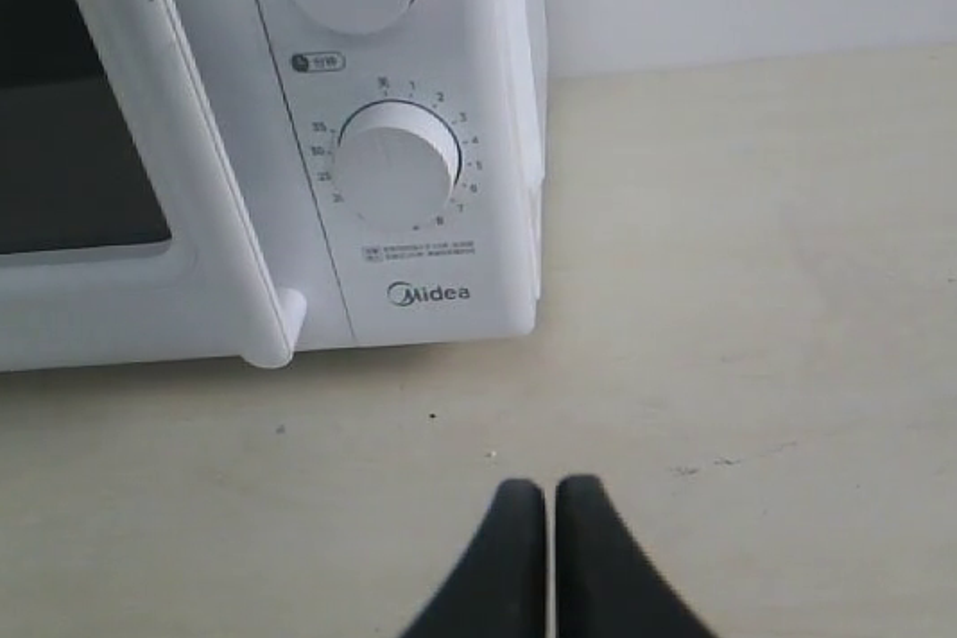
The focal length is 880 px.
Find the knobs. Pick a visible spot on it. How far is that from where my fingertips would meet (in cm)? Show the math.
Where the fingertips would meet: pixel (548, 539), depth ≈ 12.0 cm
Knobs: pixel (398, 167), depth ≈ 32.7 cm
Ahead = object depth − fingertip depth = 32.7 − 12.0 = 20.7 cm
Right of the fingertips ≈ -5.6 cm
Down from the fingertips ≈ -8.3 cm
Straight-line distance = √(ahead² + right² + down²) = √(20.7² + (-5.6)² + (-8.3)²) = 23.0 cm
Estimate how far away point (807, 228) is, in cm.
48.7
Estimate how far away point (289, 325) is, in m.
0.367
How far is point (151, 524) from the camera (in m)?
0.356
